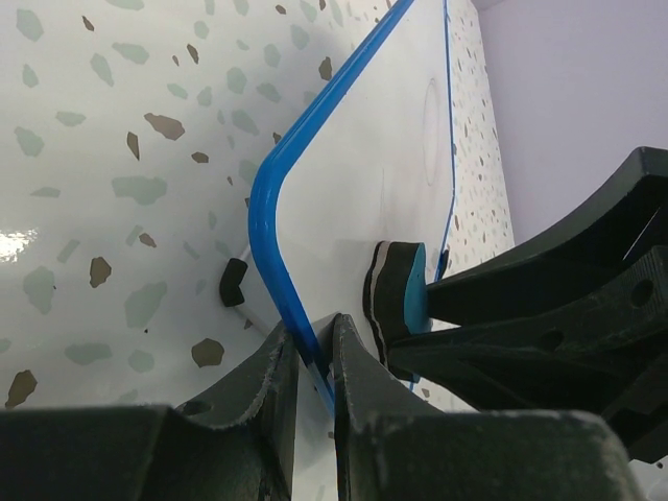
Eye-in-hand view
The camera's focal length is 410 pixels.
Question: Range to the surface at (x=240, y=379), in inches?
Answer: Approximately 3.5 inches

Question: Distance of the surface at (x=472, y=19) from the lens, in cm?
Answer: Approximately 77.5 centimeters

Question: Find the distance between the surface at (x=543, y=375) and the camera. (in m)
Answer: Approximately 0.149 meters

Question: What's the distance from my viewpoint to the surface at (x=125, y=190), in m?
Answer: Approximately 0.178 meters

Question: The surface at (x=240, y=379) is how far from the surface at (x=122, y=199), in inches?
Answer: Approximately 5.0 inches

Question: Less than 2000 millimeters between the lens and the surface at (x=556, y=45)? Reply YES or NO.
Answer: YES

